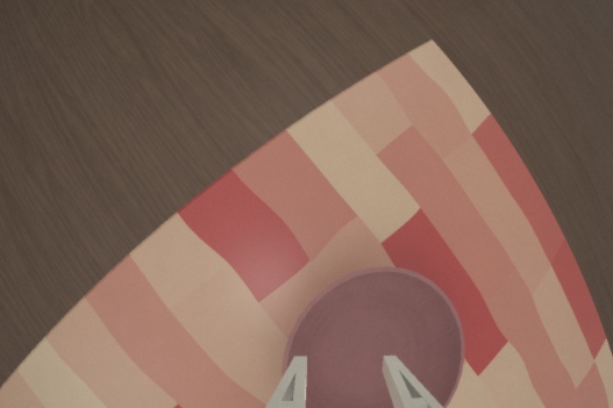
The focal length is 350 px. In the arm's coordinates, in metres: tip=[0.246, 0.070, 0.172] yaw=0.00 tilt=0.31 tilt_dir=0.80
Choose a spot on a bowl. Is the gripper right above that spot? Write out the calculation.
Bowl: pixel (358, 349)
Going straight down, the gripper lands at: (297, 320)
Offset right in the picture ≈ 0.052 m
Offset up in the picture ≈ -0.029 m
Picture right, in the arm's axes = (cos(yaw), sin(yaw)) = (cos(0.00), sin(0.00)) = (1.000, 0.000)
Picture up, in the arm's axes = (-sin(yaw), cos(yaw)) = (0.000, 1.000)
Move = offset right × picture right + offset up × picture up = 0.052 × (1.000, 0.000) + (-0.029) × (0.000, 1.000) = (0.052, -0.029) m
New position = tip + move = (0.246, 0.070) + (0.052, -0.029) = (0.298, 0.041) m
Length of the move = √(0.052² + (-0.029)²) = 0.060 m
Lined up (within 0.02 m)? 0.060 ≥ 0.02, so no
